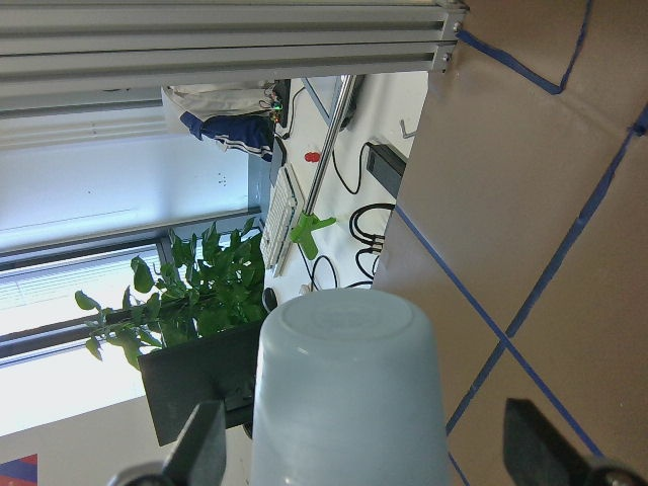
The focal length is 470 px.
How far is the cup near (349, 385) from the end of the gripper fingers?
2.9 centimetres.
